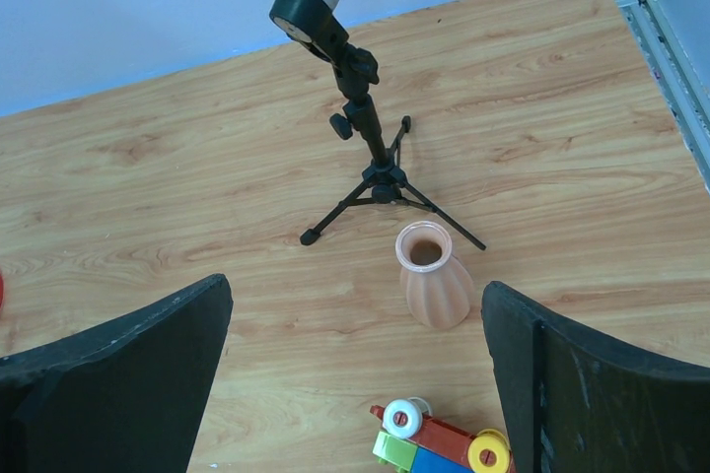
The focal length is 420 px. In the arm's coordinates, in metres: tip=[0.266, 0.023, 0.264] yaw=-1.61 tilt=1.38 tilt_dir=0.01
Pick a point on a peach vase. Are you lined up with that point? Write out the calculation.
Peach vase: at (435, 278)
Where the gripper would land if it went straight down: (435, 390)
Error right in the image ≈ 0.016 m
Error up in the image ≈ 0.058 m
Image right, in the arm's axes = (cos(yaw), sin(yaw)) = (cos(-1.61), sin(-1.61)) = (-0.039, -0.999)
Image up, in the arm's axes = (-sin(yaw), cos(yaw)) = (0.999, -0.039)
Move = error right × image right + error up × image up = 0.016 × (-0.039, -0.999) + 0.058 × (0.999, -0.039) = (0.057, -0.018) m
Target = tip + move = (0.266, 0.023) + (0.057, -0.018) = (0.323, 0.005) m
Distance to move = √(0.057² + (-0.018)²) = 0.060 m
Lined up (within 0.02 m)? 0.060 ≥ 0.02, so no
